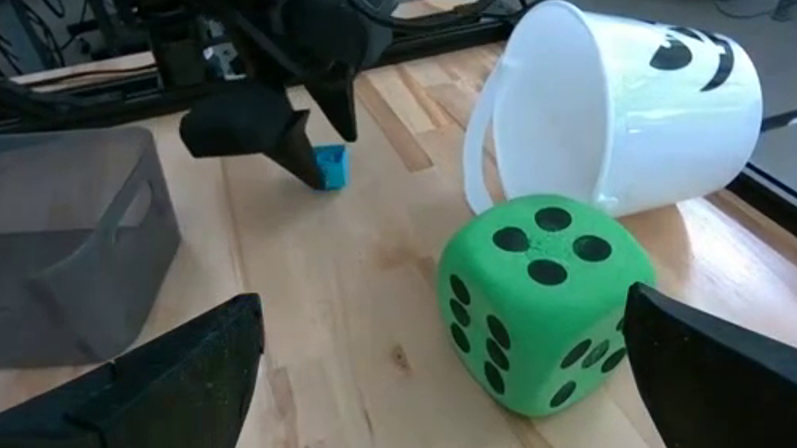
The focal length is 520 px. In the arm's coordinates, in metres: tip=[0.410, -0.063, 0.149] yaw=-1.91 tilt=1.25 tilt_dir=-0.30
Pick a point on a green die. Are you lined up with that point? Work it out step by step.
Green die: at (543, 300)
Going straight down, the gripper lands: below the image
Gap right in the image ≈ 0.038 m
Gap up in the image ≈ 0.075 m
Image right, in the arm's axes = (cos(yaw), sin(yaw)) = (cos(-1.91), sin(-1.91)) = (-0.333, -0.943)
Image up, in the arm's axes = (-sin(yaw), cos(yaw)) = (0.943, -0.333)
Move = gap right × image right + gap up × image up = 0.038 × (-0.333, -0.943) + 0.075 × (0.943, -0.333) = (0.058, -0.061) m
Target = tip + move = (0.410, -0.063) + (0.058, -0.061) = (0.468, -0.124) m
Distance to move = √(0.058² + (-0.061)²) = 0.084 m
Lined up (within 0.02 m)? 0.084 ≥ 0.02, so no
